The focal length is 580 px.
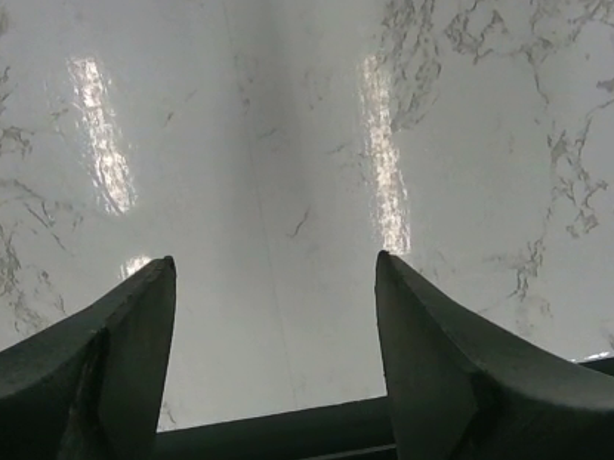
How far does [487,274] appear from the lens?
230mm

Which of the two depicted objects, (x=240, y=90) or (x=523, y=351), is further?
(x=240, y=90)

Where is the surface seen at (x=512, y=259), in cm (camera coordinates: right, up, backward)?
(7.9, -1.1, -22.9)

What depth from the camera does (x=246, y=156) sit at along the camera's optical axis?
0.207 m

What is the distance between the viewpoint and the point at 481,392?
2.98 inches

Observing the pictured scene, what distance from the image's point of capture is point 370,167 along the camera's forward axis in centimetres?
21.3

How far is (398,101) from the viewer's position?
8.11 inches

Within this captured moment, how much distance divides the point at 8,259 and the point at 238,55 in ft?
0.374

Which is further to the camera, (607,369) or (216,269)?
(607,369)

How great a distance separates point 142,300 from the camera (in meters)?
0.115

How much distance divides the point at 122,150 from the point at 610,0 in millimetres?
179

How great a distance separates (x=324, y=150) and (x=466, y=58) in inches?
2.33

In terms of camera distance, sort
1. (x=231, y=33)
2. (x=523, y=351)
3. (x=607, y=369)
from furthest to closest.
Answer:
(x=607, y=369) > (x=231, y=33) > (x=523, y=351)

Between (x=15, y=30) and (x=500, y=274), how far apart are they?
0.649ft

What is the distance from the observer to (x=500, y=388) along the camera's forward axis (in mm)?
74

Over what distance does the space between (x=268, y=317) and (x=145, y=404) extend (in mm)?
111

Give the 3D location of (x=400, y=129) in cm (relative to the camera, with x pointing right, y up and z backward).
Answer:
(3.3, 3.6, -20.9)

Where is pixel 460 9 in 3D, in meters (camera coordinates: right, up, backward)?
(0.053, 0.076, -0.198)

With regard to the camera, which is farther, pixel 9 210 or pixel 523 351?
pixel 9 210

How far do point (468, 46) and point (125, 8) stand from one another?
119 millimetres

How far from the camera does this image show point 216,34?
19.3 centimetres

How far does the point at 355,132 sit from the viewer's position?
0.682 feet

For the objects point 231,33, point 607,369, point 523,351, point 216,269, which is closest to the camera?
point 523,351
